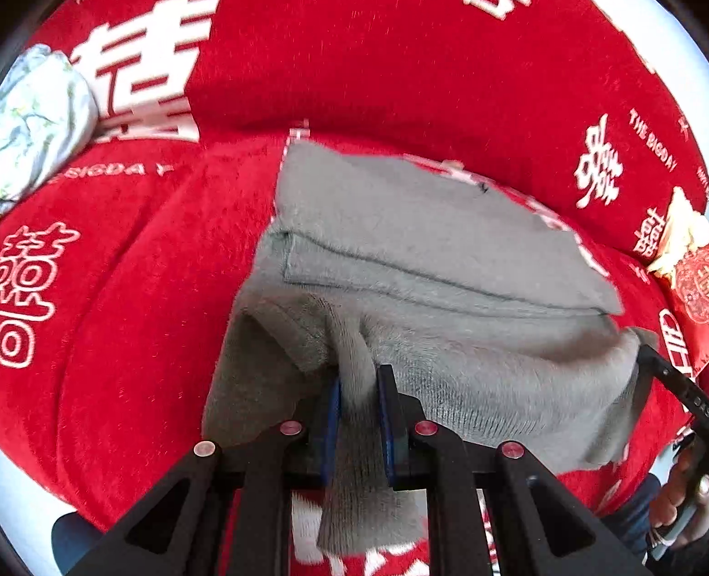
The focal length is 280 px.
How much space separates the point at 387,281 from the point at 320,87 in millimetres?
297

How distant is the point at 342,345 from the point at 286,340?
2.9 cm

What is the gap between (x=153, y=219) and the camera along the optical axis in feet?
0.786

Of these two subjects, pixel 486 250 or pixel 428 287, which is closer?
pixel 428 287

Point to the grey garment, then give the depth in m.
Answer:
(430,272), 0.201 m

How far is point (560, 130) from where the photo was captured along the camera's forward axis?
12.97 inches

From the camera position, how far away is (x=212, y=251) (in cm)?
20.2

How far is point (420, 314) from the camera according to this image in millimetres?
194

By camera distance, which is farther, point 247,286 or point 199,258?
point 199,258

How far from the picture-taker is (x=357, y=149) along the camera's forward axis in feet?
1.250

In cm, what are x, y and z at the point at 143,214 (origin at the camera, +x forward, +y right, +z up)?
(24.1, -23.4, 8.4)

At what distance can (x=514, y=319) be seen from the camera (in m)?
0.211

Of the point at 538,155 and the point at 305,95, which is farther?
the point at 538,155

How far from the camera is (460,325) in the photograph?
196 mm

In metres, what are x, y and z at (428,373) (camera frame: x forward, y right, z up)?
(0.124, 0.034, -0.040)

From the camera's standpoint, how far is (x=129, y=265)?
191 millimetres

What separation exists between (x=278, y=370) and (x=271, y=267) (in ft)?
0.241

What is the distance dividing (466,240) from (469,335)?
95mm
